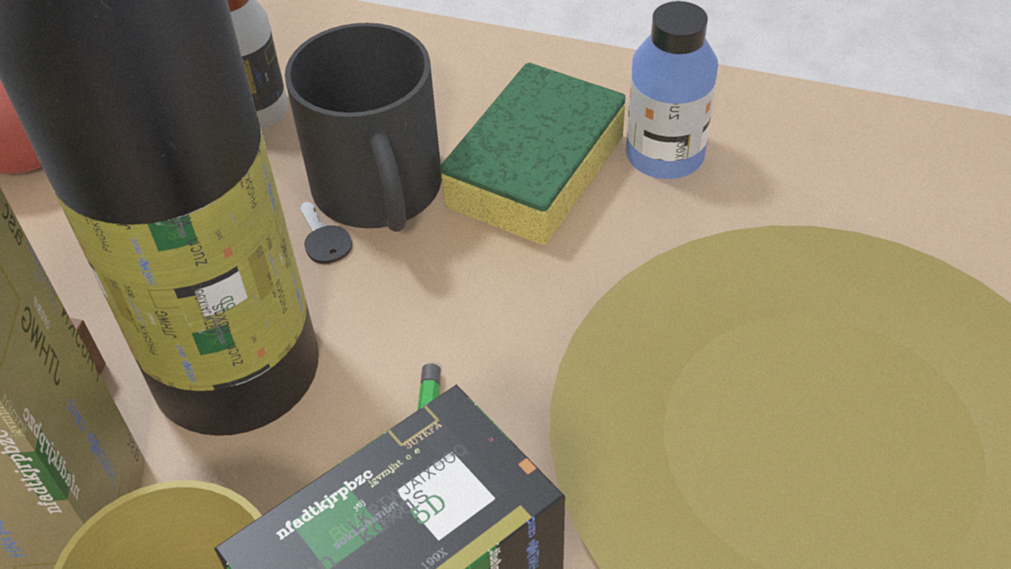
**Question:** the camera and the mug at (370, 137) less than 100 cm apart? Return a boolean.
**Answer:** True

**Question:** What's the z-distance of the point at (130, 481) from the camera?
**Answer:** About 52.6 cm

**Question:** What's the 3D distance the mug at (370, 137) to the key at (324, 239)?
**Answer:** About 7.9 cm

